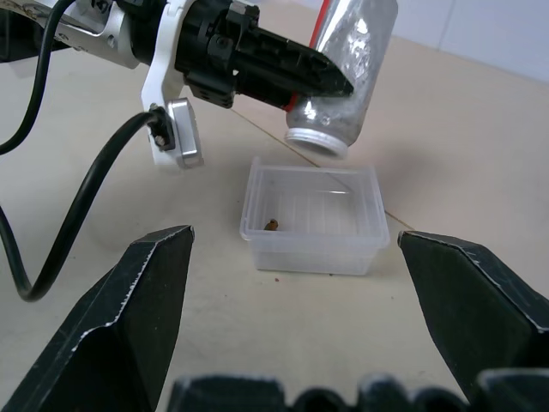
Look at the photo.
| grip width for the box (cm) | 11.1 |
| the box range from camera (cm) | 32.3 |
